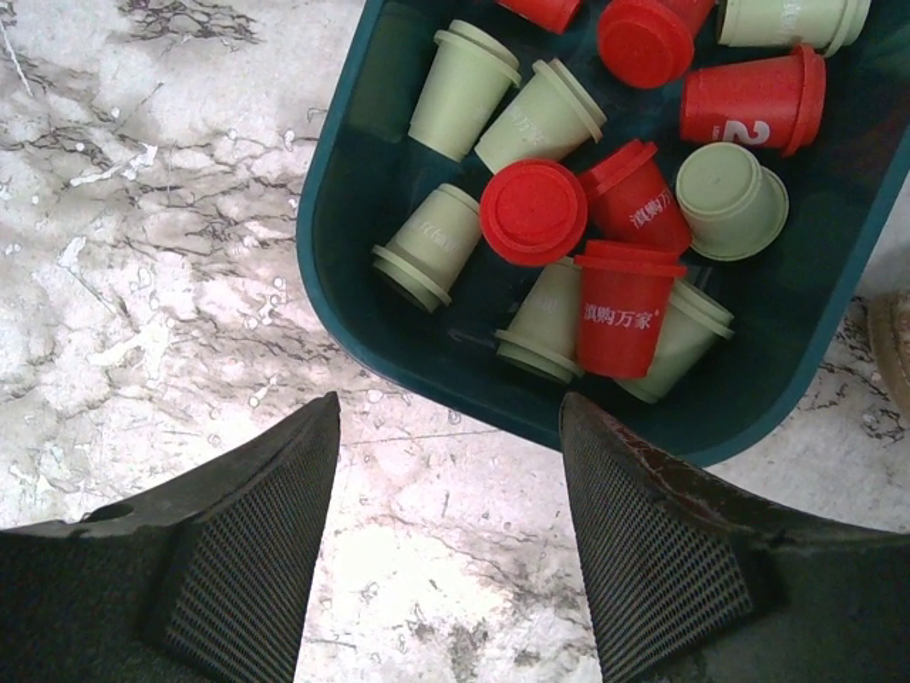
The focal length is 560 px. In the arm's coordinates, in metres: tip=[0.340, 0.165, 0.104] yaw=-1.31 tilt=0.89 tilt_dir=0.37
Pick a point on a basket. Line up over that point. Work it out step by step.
Basket: pixel (341, 242)
Where the gripper would land: (450, 403)
Offset right in the picture: about -0.042 m
Offset up in the picture: about 0.054 m
Picture right, in the arm's axes = (cos(yaw), sin(yaw)) = (cos(-1.31), sin(-1.31)) = (0.258, -0.966)
Picture up, in the arm's axes = (-sin(yaw), cos(yaw)) = (0.966, 0.258)
Move = offset right * picture right + offset up * picture up = -0.042 * (0.258, -0.966) + 0.054 * (0.966, 0.258) = (0.041, 0.055) m
Target = tip + move = (0.340, 0.165) + (0.041, 0.055) = (0.381, 0.220) m
Distance to move = sqrt(0.041^2 + 0.055^2) = 0.069 m
Lined up already (within 0.02 m)? 0.069 >= 0.02, so no
